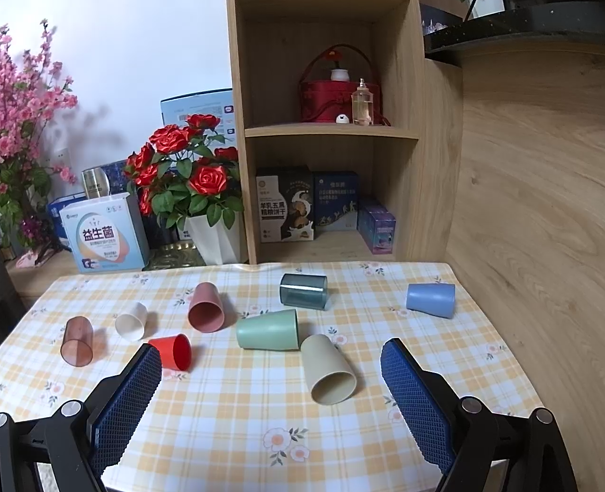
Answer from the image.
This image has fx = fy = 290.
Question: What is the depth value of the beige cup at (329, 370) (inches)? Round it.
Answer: 15 in.

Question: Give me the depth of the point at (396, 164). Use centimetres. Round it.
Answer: Around 80 cm.

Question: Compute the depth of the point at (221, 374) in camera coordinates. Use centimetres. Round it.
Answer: 45 cm or so.

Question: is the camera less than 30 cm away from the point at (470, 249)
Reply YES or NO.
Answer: NO.

